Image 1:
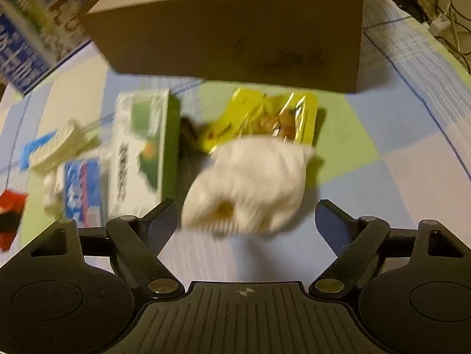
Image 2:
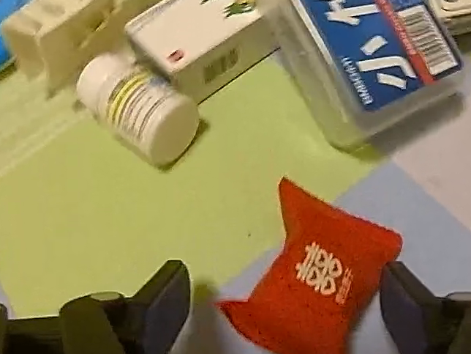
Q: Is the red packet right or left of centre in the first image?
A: left
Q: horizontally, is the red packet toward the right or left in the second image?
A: right
